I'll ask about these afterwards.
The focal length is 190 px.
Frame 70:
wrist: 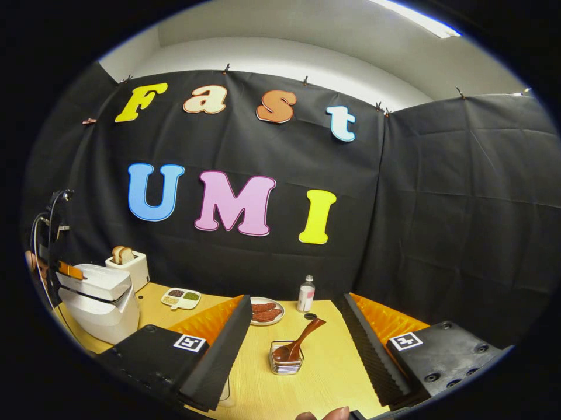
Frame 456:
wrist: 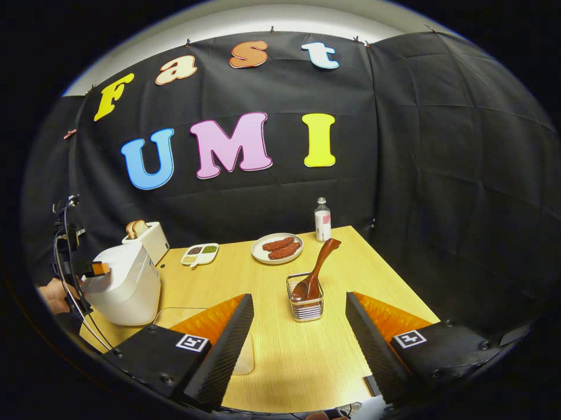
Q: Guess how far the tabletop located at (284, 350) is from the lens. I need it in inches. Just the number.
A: 11.1
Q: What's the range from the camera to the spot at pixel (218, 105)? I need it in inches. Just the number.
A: 28.3
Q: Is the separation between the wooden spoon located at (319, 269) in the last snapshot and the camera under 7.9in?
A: Nope.
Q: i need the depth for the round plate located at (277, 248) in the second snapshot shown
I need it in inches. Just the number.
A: 27.7
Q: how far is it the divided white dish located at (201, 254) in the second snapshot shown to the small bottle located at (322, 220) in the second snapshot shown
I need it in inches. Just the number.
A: 20.4
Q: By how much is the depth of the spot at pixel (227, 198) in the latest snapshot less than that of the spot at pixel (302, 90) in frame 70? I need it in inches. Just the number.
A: 5.2
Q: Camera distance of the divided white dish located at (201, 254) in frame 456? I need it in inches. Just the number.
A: 28.1
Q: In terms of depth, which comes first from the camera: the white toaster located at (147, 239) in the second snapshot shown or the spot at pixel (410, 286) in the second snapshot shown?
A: white toaster located at (147, 239) in the second snapshot shown
